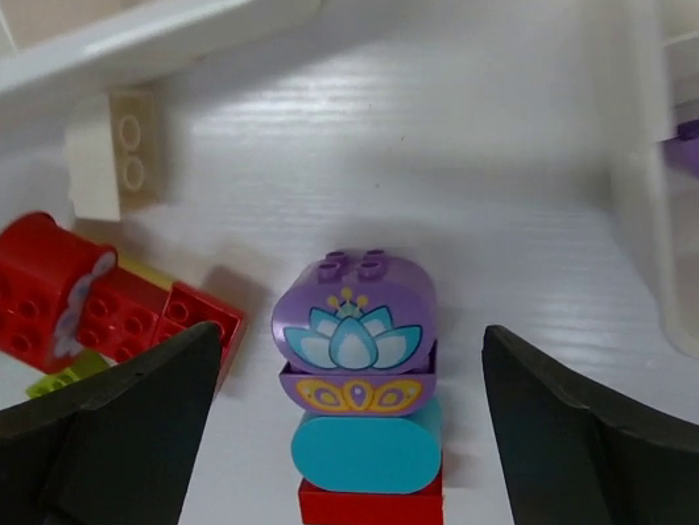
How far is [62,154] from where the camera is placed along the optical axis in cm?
22.9

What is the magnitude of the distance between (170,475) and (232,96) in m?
0.146

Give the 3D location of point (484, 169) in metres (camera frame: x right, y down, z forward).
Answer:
(0.052, -0.036, 0.199)

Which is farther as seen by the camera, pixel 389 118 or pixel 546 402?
pixel 389 118

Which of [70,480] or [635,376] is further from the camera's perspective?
[635,376]

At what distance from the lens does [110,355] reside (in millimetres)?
221

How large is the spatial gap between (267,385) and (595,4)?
0.204 meters

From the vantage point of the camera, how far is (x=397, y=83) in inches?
7.67

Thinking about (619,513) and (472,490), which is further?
(472,490)

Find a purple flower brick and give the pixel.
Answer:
(355,313)

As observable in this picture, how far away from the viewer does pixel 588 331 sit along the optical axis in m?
0.212

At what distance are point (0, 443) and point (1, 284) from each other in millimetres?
158

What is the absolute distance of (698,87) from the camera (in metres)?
0.175

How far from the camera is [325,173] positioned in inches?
8.30

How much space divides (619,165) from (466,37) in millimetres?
71

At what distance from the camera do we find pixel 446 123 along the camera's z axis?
196 mm

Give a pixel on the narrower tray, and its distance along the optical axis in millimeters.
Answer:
(648, 220), 146 millimeters

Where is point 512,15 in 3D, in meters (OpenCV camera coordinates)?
(0.057, -0.087, 0.180)

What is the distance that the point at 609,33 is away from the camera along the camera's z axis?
15.1 centimetres
